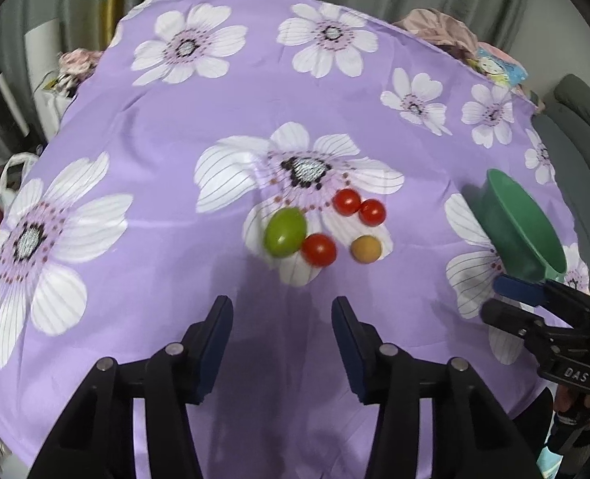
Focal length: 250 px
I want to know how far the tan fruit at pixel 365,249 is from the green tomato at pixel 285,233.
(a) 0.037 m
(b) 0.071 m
b

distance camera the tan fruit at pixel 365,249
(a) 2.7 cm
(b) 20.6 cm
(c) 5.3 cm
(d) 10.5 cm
b

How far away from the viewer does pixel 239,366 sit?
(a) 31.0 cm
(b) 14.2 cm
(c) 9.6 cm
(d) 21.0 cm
b

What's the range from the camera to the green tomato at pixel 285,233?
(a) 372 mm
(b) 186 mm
b

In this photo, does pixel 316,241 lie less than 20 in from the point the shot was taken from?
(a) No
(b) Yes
b

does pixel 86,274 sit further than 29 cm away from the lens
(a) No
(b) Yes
a

